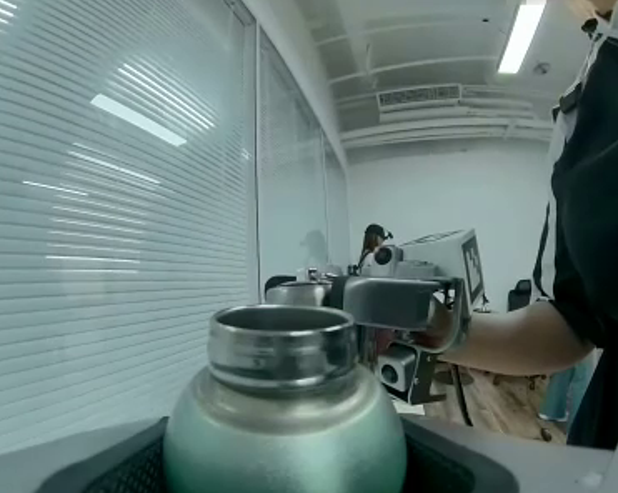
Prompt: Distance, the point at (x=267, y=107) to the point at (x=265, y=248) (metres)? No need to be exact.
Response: I'd say 0.70 m.

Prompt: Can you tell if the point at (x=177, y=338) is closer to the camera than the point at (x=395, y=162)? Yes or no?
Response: Yes

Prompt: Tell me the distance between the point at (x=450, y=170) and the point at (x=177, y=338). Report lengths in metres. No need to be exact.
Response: approx 3.63 m

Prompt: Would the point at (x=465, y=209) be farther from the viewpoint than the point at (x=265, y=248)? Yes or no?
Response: Yes

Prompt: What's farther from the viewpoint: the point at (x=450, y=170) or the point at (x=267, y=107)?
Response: That's the point at (x=450, y=170).

